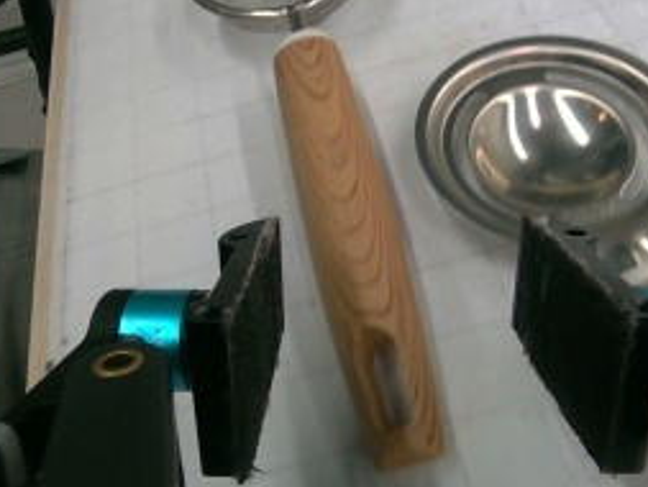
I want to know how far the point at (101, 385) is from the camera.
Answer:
Around 0.066 meters
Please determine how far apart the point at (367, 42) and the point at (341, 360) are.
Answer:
Around 0.121 meters
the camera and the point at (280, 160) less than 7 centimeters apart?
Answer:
No
